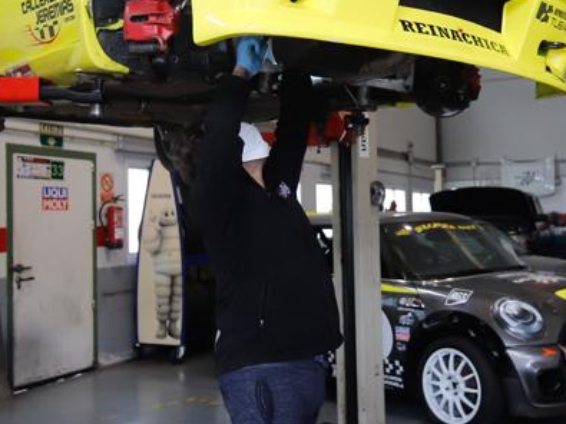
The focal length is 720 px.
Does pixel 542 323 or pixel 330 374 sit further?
pixel 330 374

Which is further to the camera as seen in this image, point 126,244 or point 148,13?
point 126,244

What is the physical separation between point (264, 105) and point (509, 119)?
12.8 m

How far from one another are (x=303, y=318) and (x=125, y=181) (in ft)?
17.5

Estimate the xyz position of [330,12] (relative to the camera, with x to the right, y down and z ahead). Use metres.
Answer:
(0.12, -0.46, 1.71)

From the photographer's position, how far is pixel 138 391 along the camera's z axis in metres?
5.36

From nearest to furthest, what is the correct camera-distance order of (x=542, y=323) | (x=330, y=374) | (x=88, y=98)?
1. (x=88, y=98)
2. (x=542, y=323)
3. (x=330, y=374)

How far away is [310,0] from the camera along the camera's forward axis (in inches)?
67.6

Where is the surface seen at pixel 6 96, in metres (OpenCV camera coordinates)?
(-0.81, -0.34, 2.36)

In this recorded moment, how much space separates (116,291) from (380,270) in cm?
329

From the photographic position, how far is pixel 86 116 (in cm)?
297

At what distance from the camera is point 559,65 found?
7.07 feet

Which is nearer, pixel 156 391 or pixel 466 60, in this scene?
pixel 466 60

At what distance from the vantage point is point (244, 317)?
1.79 metres

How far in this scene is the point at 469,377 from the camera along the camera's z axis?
12.3ft

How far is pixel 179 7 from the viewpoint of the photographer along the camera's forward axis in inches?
82.3

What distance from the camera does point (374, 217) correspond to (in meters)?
3.63

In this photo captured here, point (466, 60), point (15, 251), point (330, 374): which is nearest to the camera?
point (466, 60)

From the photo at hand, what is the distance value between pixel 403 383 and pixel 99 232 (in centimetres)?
337

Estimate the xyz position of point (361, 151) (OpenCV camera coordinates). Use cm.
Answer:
(41, -29, 355)

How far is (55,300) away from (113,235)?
82 centimetres

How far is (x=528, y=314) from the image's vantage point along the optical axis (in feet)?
11.8

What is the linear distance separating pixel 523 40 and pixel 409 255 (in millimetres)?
2518
